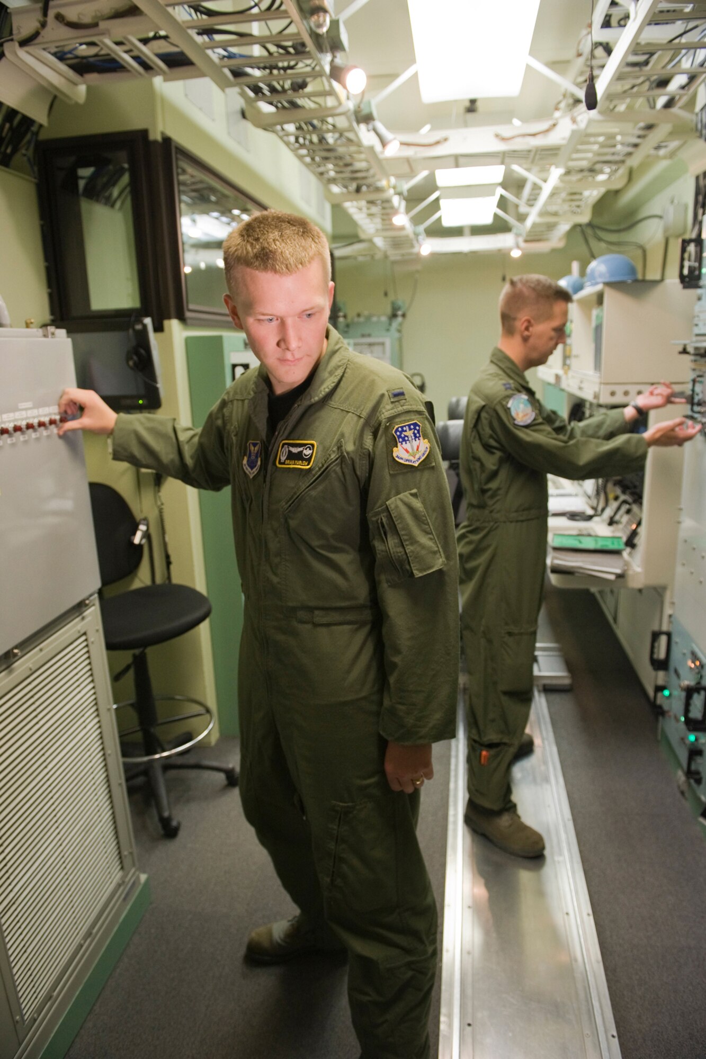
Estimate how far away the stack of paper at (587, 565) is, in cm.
287.5
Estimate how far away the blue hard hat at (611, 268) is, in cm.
320.7
